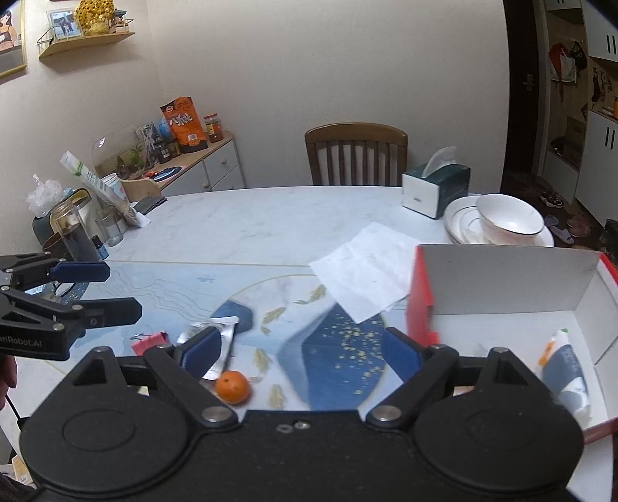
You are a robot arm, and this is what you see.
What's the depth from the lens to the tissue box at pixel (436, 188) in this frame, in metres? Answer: 0.466m.
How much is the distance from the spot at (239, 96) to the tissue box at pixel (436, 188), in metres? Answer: 1.072m.
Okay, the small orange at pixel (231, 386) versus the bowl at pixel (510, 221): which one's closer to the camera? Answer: The small orange.
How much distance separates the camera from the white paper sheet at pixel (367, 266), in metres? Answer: 0.429m.
